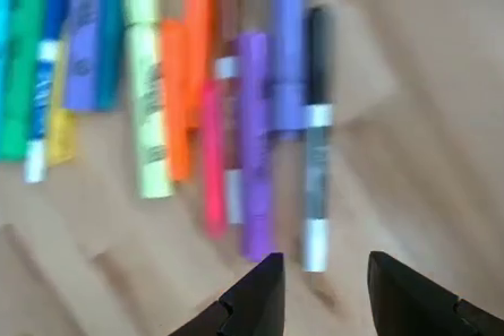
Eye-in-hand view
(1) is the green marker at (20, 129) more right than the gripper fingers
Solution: no
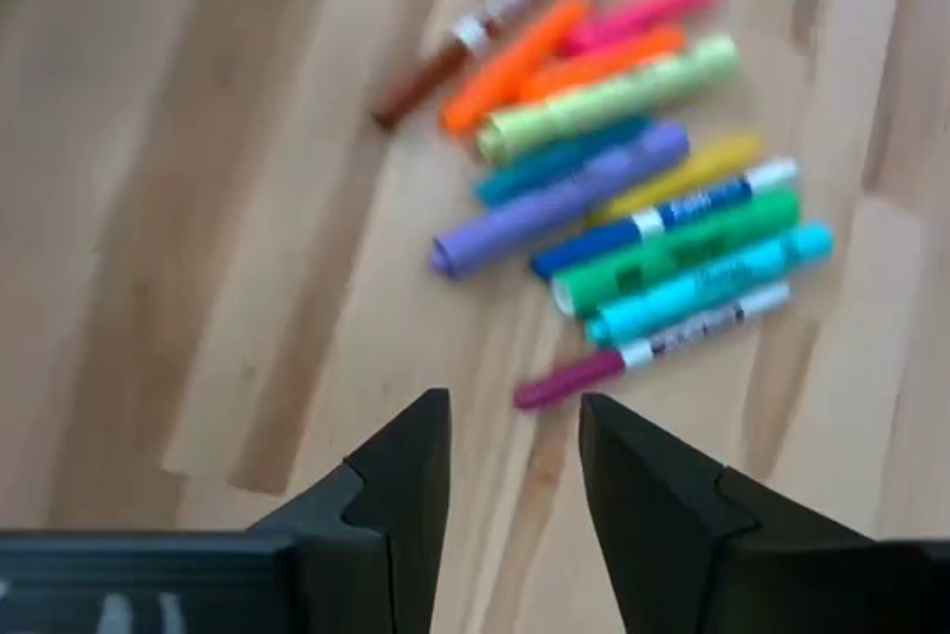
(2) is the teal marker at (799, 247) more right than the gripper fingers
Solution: yes
